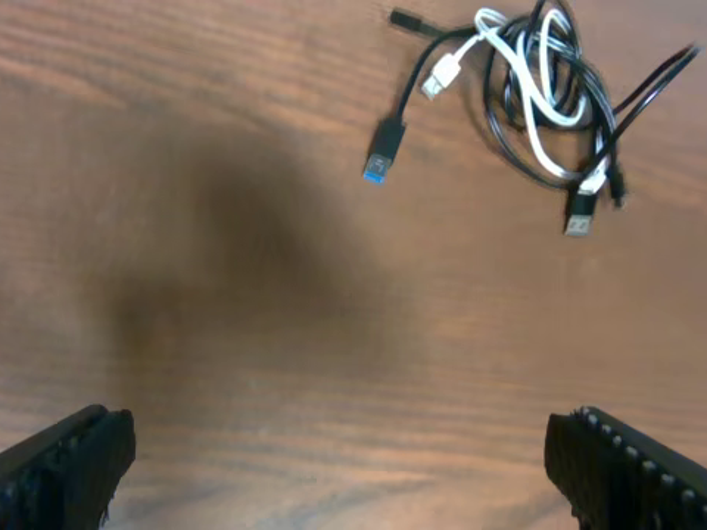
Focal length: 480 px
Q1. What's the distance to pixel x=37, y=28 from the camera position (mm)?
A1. 244 mm

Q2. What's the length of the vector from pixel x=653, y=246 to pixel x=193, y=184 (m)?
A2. 0.307 m

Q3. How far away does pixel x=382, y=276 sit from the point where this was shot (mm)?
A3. 263 mm

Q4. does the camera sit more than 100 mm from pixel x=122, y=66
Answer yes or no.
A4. Yes

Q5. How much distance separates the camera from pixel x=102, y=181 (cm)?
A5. 23.0 cm

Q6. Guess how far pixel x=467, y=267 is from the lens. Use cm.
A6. 28.2 cm

